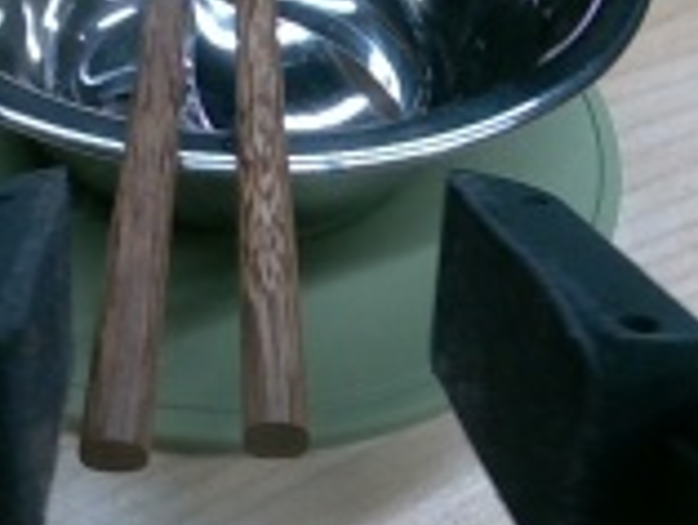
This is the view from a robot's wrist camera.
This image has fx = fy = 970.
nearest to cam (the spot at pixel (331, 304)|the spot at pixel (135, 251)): The spot at pixel (135, 251)
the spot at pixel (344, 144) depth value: 12.4 centimeters
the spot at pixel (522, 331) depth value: 8.6 centimeters
